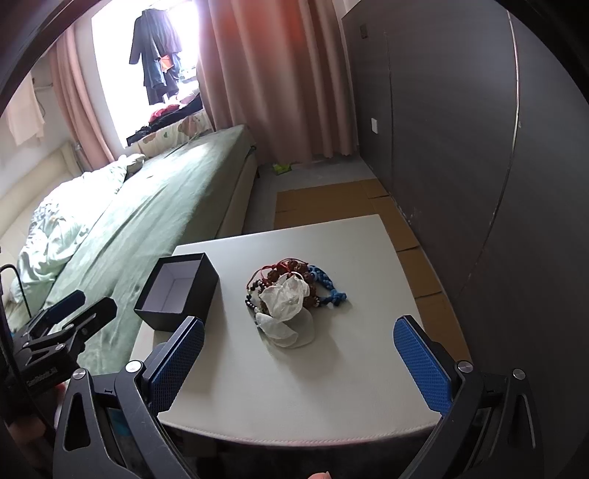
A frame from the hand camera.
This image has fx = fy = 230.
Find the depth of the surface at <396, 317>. ~0.264 m.
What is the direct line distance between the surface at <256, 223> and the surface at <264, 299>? ~1.013 m.
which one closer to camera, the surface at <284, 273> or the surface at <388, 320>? The surface at <388, 320>.
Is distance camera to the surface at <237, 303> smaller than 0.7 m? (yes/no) Yes.
